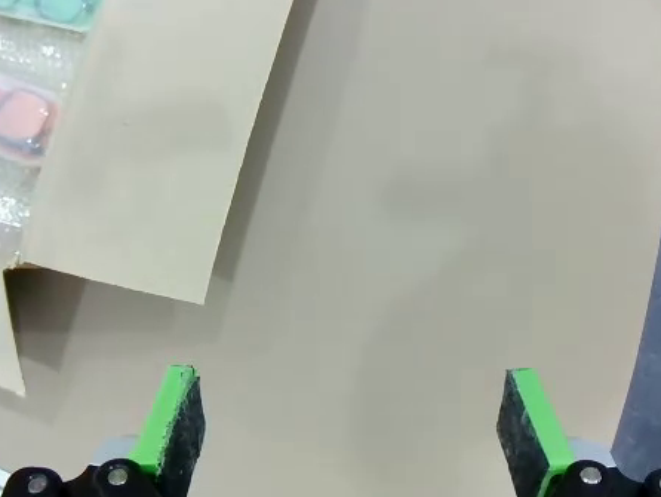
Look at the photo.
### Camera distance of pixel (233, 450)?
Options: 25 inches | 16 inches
16 inches

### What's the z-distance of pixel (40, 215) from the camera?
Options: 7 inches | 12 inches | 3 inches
12 inches

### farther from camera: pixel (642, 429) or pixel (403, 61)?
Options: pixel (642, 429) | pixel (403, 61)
pixel (642, 429)

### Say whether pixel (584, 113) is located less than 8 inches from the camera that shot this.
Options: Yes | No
No

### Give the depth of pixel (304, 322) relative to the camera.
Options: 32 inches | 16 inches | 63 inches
16 inches

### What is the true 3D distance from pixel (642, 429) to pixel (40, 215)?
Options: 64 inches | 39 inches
64 inches

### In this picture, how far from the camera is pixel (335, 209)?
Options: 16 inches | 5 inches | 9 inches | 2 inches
16 inches

